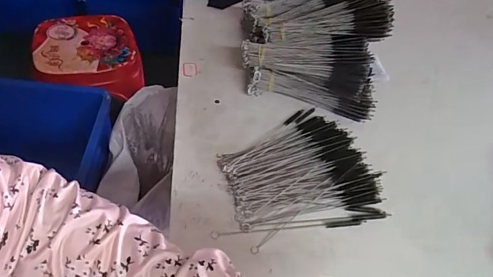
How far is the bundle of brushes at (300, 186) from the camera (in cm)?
51.9
